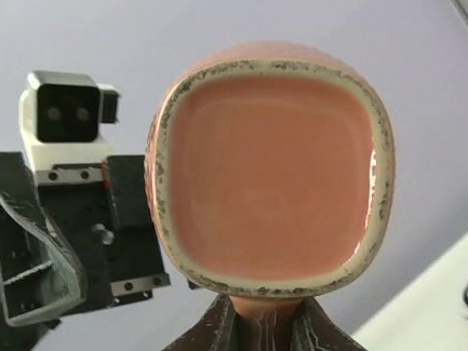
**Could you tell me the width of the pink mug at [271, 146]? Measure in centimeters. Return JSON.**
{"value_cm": 5.3}

